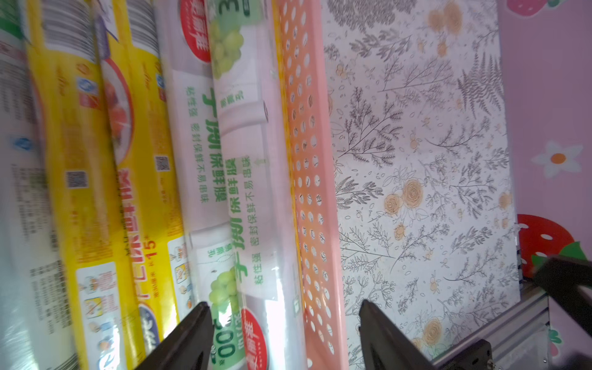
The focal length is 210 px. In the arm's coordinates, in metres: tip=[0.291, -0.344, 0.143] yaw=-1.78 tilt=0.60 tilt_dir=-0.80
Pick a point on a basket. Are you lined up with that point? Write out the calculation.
Basket: pixel (307, 160)
Spot straight below the gripper: (260, 266)
Gap right in the image ≈ 0.044 m
Gap up in the image ≈ 0.077 m
Image right, in the arm's axes = (cos(yaw), sin(yaw)) = (cos(-1.78), sin(-1.78)) = (-0.208, -0.978)
Image up, in the arm's axes = (-sin(yaw), cos(yaw)) = (0.978, -0.208)
Move = gap right · image right + gap up · image up = 0.044 · (-0.208, -0.978) + 0.077 · (0.978, -0.208) = (0.066, -0.059) m
Goal = tip + move = (0.291, -0.344) + (0.066, -0.059) = (0.357, -0.403) m
Distance to move = √(0.066² + (-0.059)²) = 0.089 m
Lined up (within 0.02 m)? 0.089 ≥ 0.02, so no
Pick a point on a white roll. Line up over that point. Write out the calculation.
White roll: pixel (243, 192)
Spot straight below the gripper: (260, 266)
Gap right in the image ≈ -0.013 m
Gap up in the image ≈ 0.050 m
Image right, in the arm's axes = (cos(yaw), sin(yaw)) = (cos(-1.78), sin(-1.78)) = (-0.208, -0.978)
Image up, in the arm's axes = (-sin(yaw), cos(yaw)) = (0.978, -0.208)
Move = gap right · image right + gap up · image up = -0.013 · (-0.208, -0.978) + 0.050 · (0.978, -0.208) = (0.052, 0.002) m
Goal = tip + move = (0.291, -0.344) + (0.052, 0.002) = (0.343, -0.342) m
Distance to move = √(0.052² + 0.002²) = 0.052 m
Lined up already (within 0.02 m)? 0.052 ≥ 0.02, so no
